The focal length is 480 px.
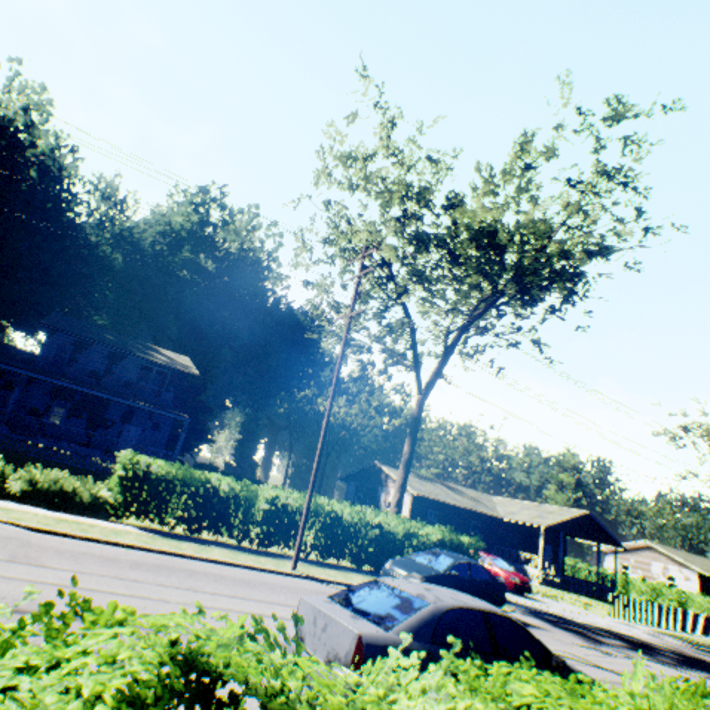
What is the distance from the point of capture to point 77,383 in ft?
91.6

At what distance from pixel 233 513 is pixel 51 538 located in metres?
8.27

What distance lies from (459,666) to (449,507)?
43.4 meters

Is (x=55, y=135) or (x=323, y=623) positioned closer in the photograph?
(x=323, y=623)

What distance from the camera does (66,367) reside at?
3148 centimetres

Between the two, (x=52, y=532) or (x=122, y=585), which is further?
(x=52, y=532)

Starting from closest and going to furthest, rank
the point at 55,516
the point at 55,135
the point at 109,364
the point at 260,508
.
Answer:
the point at 55,516, the point at 260,508, the point at 109,364, the point at 55,135

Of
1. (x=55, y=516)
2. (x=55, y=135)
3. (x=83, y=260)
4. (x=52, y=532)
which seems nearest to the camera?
(x=52, y=532)

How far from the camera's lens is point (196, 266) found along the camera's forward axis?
53.2m

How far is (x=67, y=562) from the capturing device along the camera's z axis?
31.5 feet

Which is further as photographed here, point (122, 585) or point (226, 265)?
point (226, 265)

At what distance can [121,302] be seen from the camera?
189 ft

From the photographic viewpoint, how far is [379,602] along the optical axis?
6642 mm

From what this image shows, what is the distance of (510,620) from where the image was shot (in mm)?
7224

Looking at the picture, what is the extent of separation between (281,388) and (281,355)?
416cm

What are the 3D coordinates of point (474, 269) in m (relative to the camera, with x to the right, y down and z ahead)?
(6.29, -4.67, 25.96)

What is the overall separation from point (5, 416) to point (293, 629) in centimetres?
2638

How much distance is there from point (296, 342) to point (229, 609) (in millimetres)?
48051

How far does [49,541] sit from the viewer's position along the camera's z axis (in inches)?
430

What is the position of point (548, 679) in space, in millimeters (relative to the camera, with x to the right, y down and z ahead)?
(1146, 1943, 3164)

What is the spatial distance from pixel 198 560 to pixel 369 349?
13.9 meters

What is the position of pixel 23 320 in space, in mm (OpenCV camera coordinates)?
(-34044, -3579, 45395)

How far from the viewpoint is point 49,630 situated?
1.77m
